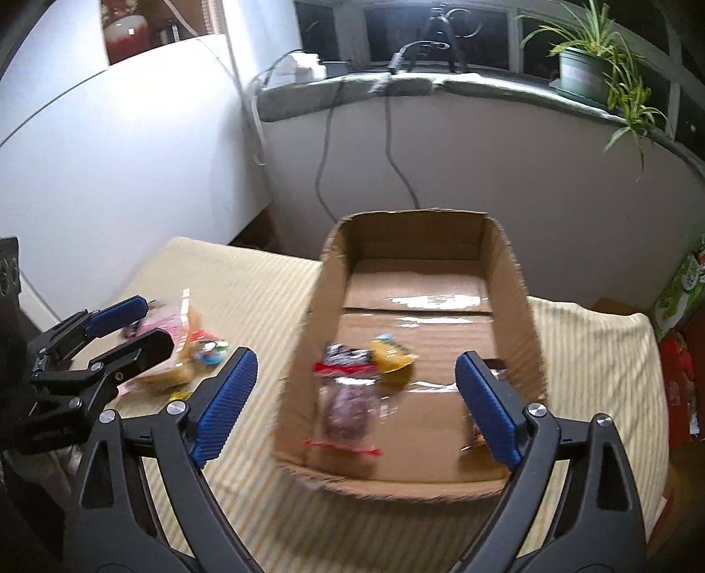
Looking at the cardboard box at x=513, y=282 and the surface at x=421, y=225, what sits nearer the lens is the cardboard box at x=513, y=282.
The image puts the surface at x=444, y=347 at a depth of 23.3 cm.
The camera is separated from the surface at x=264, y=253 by 37.4 cm.
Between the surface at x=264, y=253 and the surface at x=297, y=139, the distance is 33.8 cm.
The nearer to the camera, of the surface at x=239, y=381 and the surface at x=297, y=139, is the surface at x=239, y=381.
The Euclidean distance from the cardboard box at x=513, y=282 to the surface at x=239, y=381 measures 21.9 cm.
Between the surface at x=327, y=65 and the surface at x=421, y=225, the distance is 45.5 cm.
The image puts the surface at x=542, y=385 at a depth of 13.8 cm.
